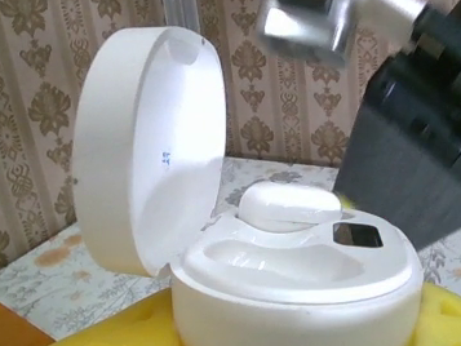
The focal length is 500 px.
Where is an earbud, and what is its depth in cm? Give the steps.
Location: (271, 207)
Edge pixels: (240, 205), (341, 211)
Size in pixels = √((341 - 240)² + (211 - 205)²) = 101 px
Physical size ≈ 1.9 cm
Depth = focal length × physical size / size in pixels = 500 × 1.9 / 101 = 9.4 cm
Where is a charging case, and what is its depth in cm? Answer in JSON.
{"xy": [295, 287], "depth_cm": 6.6}
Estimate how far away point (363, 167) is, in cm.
18.1
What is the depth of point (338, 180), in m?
0.183
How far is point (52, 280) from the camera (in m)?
0.570
